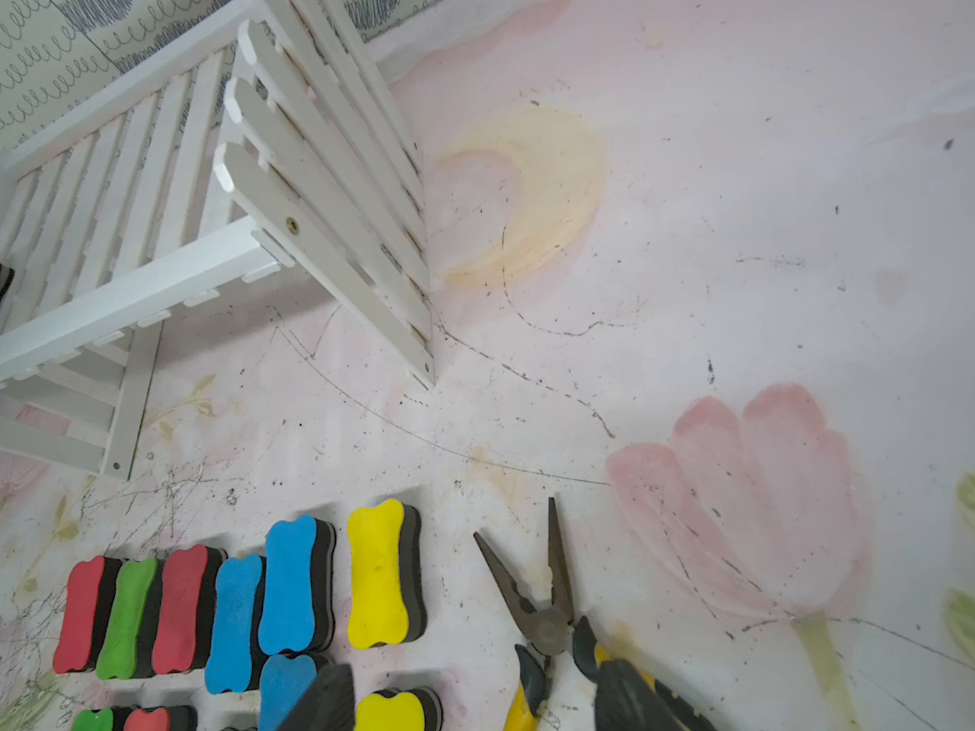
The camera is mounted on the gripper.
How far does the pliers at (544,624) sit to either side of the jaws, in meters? 0.034 meters right
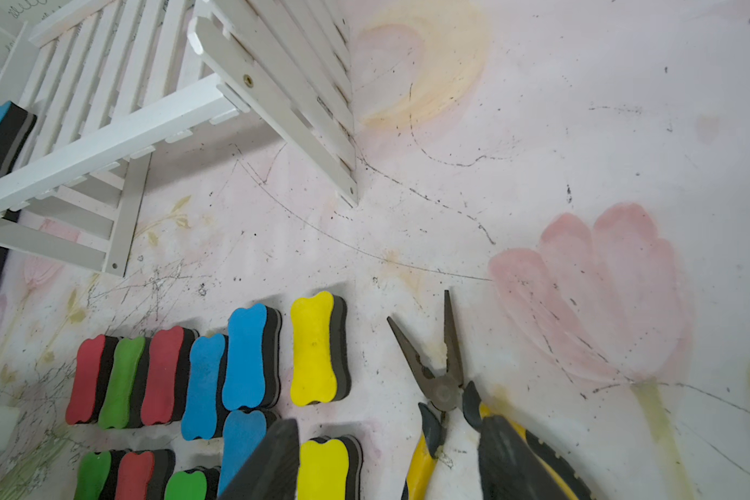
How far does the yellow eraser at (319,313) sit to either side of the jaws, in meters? 0.049 meters left
